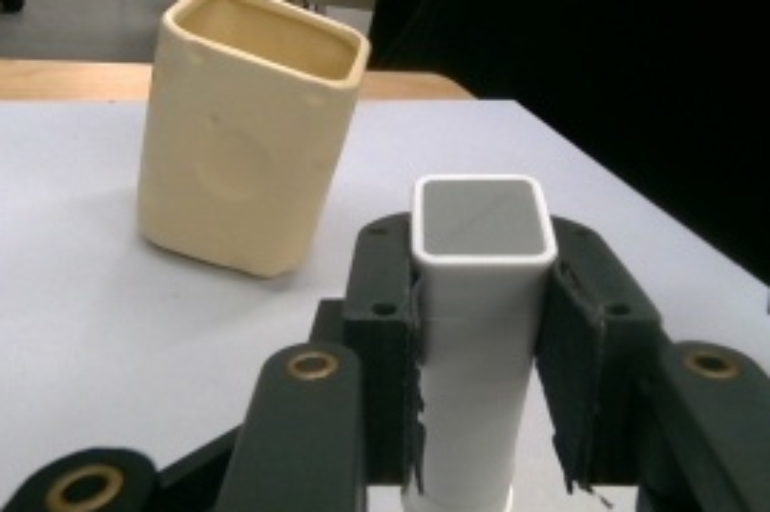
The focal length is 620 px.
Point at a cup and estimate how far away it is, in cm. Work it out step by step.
Location: (259, 67)
Opposite edges: (149, 102), (336, 157)
Size in the image = √((336 − 149)² + (157 − 102)²) = 195 px
Physical size ≈ 7.7 cm
Distance = focal length × physical size ÷ size in the image = 620 × 7.7 ÷ 195 = 24.5 cm
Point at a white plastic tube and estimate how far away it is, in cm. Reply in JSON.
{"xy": [482, 241], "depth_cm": 9.8}
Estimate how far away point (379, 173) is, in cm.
42.2
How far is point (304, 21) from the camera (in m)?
0.295
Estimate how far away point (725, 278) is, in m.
0.474
